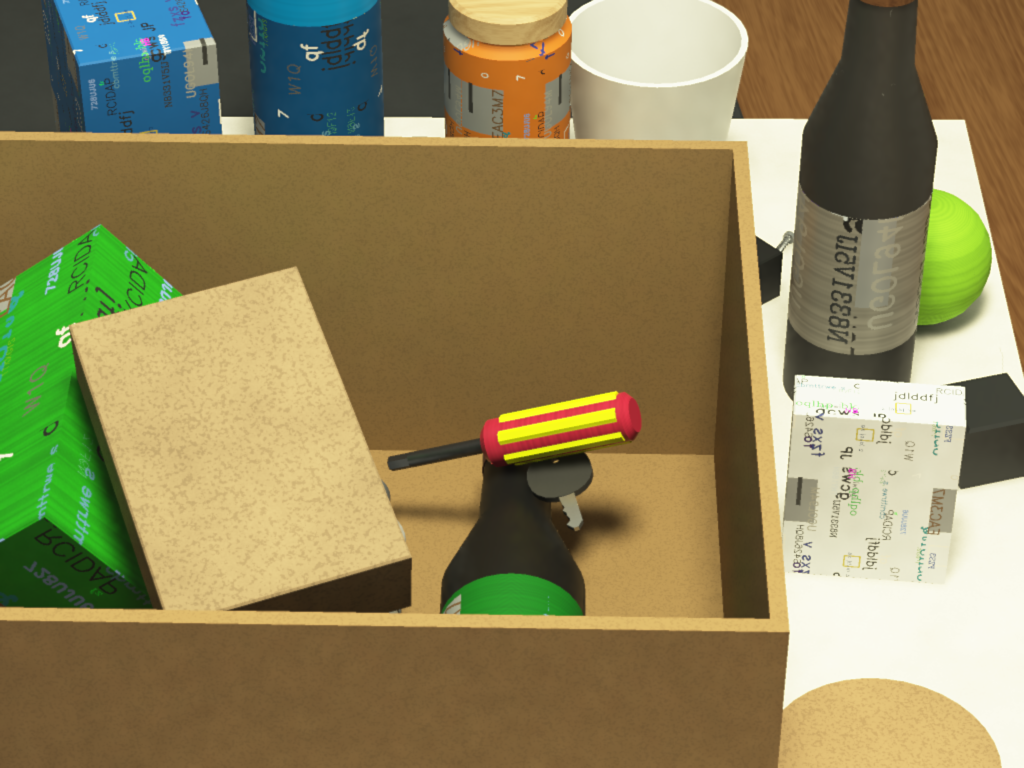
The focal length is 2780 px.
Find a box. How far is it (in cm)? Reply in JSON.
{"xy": [872, 478], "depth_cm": 117.5}
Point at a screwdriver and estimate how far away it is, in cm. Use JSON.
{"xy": [541, 433], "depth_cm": 117.3}
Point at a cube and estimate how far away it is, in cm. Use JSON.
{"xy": [992, 431], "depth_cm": 124.0}
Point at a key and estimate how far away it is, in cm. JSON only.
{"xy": [562, 483], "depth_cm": 117.8}
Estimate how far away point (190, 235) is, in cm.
120.1
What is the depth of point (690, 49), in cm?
140.7
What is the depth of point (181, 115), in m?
1.229
